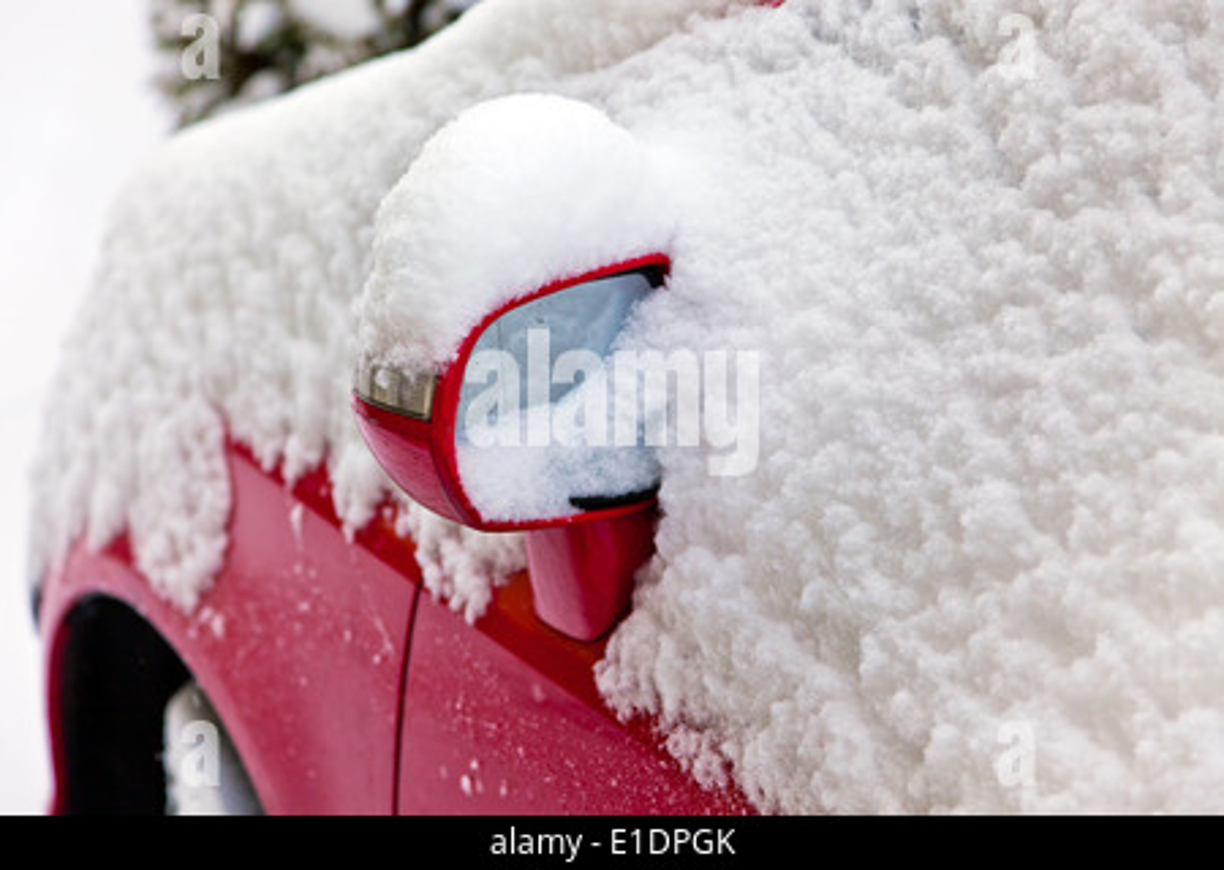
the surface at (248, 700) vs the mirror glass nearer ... The mirror glass.
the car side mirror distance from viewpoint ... 100 cm.
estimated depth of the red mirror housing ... 97 cm.
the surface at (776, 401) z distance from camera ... 100 cm.
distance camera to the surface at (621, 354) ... 105 cm.
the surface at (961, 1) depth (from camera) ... 101 cm.
